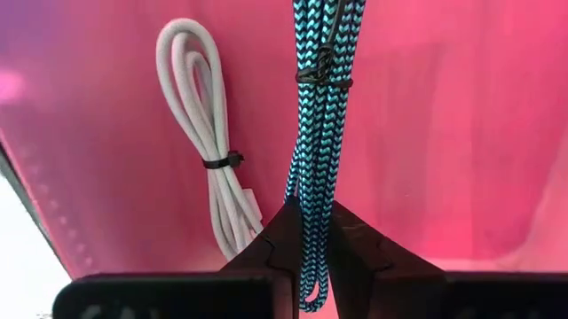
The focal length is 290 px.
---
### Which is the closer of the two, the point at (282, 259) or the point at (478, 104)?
The point at (282, 259)

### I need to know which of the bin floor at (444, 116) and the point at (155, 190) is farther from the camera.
The point at (155, 190)

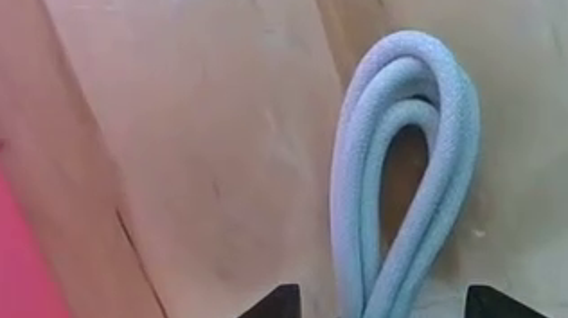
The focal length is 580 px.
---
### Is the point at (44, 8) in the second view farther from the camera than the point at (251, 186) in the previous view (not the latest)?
Nope

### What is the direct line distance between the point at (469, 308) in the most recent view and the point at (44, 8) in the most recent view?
About 0.087 m

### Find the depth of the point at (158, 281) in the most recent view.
About 0.108 m

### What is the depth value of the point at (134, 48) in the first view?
About 0.120 m

